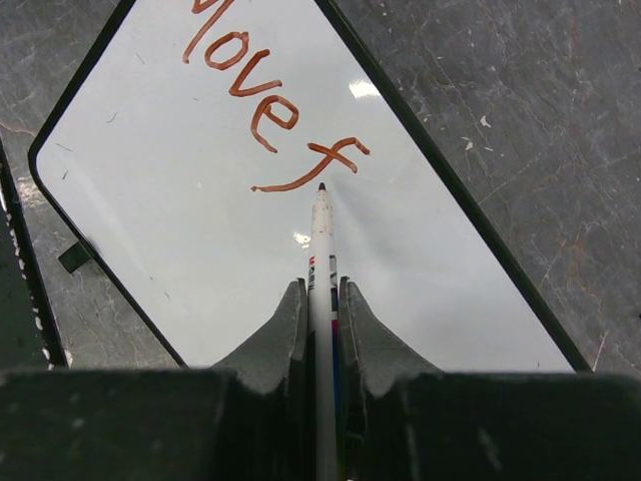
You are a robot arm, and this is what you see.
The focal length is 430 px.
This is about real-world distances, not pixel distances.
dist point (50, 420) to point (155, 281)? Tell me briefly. Close to 244 millimeters.
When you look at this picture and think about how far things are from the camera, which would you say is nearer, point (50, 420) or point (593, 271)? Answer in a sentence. It looks like point (50, 420) is nearer.
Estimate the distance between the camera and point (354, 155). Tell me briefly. Roughly 185 millimeters from the viewpoint.
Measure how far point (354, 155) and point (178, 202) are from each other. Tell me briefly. roughly 104 millimeters
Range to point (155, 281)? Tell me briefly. Estimated at 263 millimeters.
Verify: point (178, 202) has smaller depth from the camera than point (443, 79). Yes
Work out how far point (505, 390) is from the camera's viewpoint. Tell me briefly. Depth: 32 millimeters.
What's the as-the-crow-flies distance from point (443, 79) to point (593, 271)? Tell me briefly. Roughly 208 millimeters.
